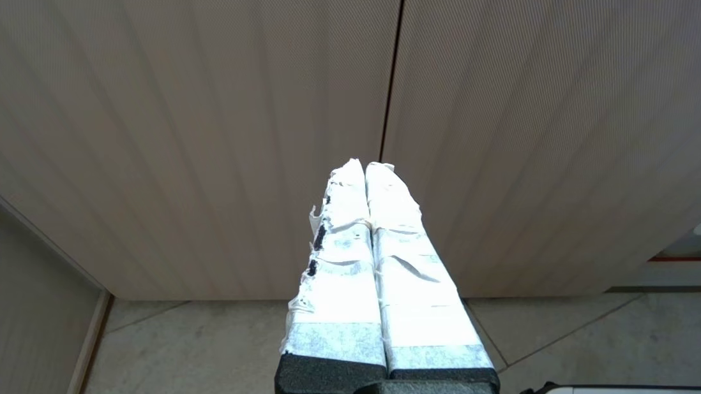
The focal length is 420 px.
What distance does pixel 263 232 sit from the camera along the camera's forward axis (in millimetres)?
521

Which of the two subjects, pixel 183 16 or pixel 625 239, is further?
pixel 625 239

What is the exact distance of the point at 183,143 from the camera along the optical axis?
1.253 ft

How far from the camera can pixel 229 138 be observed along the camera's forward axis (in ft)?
1.243

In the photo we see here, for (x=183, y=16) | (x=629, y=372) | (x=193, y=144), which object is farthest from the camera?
(x=629, y=372)

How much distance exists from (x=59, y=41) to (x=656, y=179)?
569 millimetres

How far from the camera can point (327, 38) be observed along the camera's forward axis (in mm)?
297

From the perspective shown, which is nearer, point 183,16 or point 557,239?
point 183,16

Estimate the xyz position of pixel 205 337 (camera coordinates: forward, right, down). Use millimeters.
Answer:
(723, -256, 250)

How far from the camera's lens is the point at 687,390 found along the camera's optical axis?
46.7cm

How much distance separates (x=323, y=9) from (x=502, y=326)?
2.178 feet

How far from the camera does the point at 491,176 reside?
441mm

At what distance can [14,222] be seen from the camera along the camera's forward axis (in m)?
0.527

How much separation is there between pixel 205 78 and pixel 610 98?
33.1 centimetres

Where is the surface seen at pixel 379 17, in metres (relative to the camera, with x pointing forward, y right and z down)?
(0.286, 0.020, -0.122)

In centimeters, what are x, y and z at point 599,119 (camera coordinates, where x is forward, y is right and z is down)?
(37.9, 22.0, -6.8)

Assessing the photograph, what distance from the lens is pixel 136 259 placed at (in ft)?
1.899

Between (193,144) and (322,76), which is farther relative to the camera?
(193,144)

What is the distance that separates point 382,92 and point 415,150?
0.082 meters

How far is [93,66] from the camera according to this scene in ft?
1.017

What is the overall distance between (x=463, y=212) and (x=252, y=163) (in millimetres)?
252

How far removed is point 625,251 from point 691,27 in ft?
1.259

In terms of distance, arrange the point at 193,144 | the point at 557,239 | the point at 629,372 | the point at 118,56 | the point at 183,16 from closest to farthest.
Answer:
the point at 183,16
the point at 118,56
the point at 193,144
the point at 557,239
the point at 629,372
